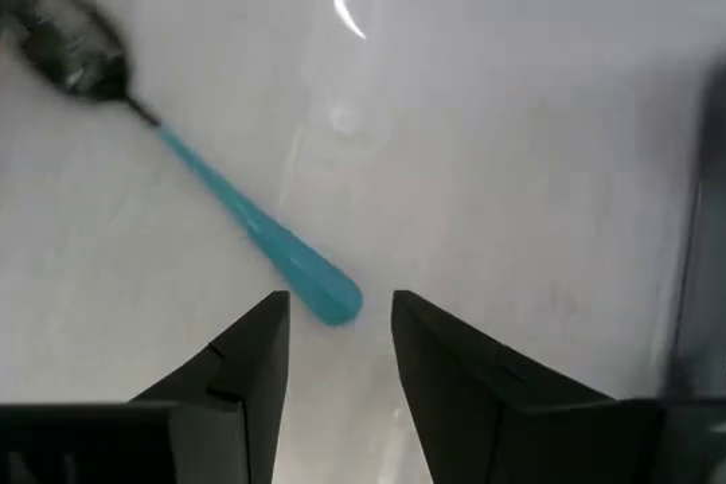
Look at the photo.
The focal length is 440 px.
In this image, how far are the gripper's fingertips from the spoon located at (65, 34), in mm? approximately 144 mm
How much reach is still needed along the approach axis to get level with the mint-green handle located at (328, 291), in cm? approximately 4 cm
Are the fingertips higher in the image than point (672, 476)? yes
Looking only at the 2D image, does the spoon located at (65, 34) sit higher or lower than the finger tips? higher
